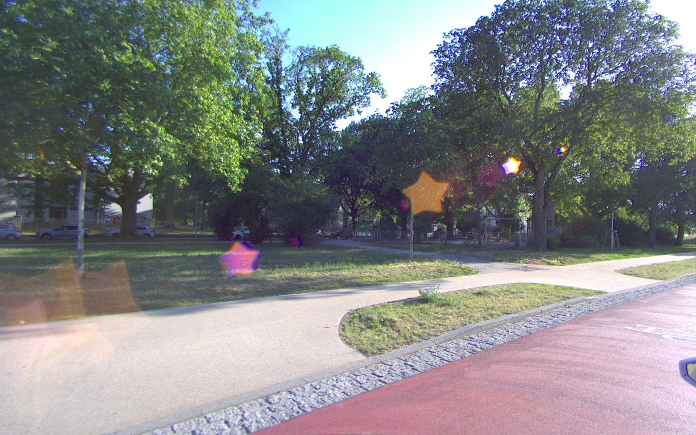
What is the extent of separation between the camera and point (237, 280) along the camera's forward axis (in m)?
8.70

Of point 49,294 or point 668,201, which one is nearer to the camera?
point 49,294

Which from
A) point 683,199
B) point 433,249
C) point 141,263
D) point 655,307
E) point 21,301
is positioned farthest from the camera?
point 683,199

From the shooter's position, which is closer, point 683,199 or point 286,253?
point 286,253

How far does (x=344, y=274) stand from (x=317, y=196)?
11.8 meters

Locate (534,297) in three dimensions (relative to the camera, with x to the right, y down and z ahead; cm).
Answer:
(401, 162, 777)

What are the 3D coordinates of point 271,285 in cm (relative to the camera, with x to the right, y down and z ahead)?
(-186, 147, 840)

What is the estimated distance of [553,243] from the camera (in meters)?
25.0

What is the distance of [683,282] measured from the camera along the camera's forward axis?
11075 mm

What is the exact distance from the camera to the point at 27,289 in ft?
22.7

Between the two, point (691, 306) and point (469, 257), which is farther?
point (469, 257)

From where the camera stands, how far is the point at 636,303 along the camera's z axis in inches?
297

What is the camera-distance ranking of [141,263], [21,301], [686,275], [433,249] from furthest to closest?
1. [433,249]
2. [686,275]
3. [141,263]
4. [21,301]

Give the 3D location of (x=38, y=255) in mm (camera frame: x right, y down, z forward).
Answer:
(-12890, 1402, 14744)

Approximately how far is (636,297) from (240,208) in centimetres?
2224

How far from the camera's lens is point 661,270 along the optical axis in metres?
14.2

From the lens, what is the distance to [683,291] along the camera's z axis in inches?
364

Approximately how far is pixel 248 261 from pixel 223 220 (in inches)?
714

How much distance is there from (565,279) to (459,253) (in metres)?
7.14

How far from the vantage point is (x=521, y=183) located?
2214 cm

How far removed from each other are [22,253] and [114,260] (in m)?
6.52

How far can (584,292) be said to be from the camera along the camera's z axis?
8655 millimetres

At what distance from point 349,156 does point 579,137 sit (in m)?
22.7
